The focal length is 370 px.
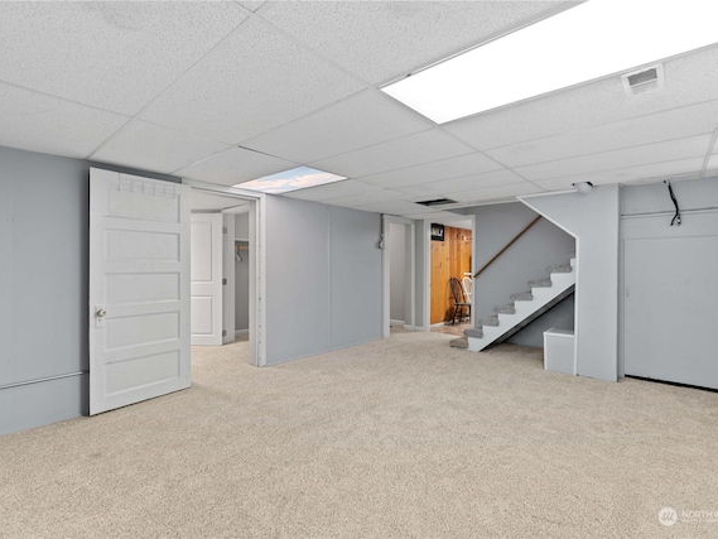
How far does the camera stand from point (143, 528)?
1829mm

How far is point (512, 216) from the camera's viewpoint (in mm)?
6435

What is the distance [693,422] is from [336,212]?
4.65m

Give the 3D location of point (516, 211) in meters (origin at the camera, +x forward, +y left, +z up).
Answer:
(6.39, -2.67, 0.98)

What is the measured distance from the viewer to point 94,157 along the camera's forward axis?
311 centimetres

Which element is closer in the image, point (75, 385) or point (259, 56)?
point (259, 56)

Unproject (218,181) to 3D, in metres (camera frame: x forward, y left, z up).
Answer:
(4.00, 1.53, 0.96)

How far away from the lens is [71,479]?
7.34ft

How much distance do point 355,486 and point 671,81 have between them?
280 cm

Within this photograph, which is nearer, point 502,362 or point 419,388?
point 419,388

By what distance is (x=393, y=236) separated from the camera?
9.09m

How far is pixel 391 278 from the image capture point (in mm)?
8918

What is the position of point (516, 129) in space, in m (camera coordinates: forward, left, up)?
(2.61, -1.09, 0.97)

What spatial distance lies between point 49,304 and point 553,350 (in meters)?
5.40

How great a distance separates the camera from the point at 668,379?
4.29m

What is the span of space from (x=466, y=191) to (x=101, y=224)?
3.98 meters

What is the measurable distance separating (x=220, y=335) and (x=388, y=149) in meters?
4.51

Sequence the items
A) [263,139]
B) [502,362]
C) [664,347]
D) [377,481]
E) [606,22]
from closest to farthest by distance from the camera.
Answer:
[606,22], [377,481], [263,139], [664,347], [502,362]

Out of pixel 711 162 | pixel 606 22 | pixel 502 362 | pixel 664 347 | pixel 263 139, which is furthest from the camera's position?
pixel 502 362

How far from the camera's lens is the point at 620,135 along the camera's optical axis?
277cm

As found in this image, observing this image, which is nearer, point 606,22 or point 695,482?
point 606,22

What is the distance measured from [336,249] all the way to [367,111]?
364cm

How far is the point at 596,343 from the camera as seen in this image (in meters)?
4.52
